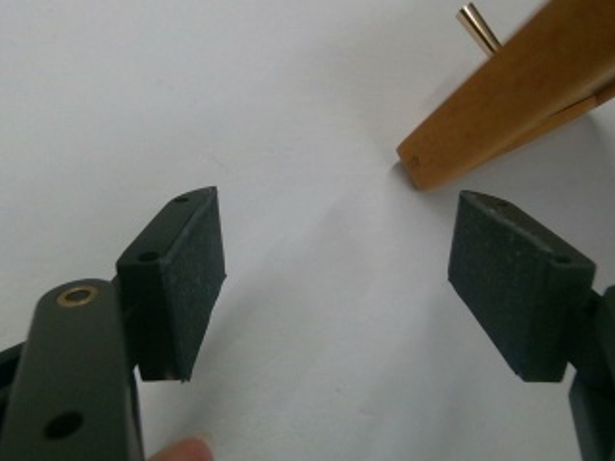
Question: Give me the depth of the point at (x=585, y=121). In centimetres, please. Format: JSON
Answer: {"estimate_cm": 20.3}

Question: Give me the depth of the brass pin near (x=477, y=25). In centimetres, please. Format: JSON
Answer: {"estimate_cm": 19.3}

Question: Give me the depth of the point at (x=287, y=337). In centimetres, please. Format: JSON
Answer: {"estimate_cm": 12.7}

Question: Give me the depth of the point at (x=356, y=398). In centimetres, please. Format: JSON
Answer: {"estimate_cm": 12.1}

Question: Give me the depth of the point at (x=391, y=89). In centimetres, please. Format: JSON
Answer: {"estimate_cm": 19.4}

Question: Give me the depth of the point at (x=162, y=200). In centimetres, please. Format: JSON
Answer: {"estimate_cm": 14.4}

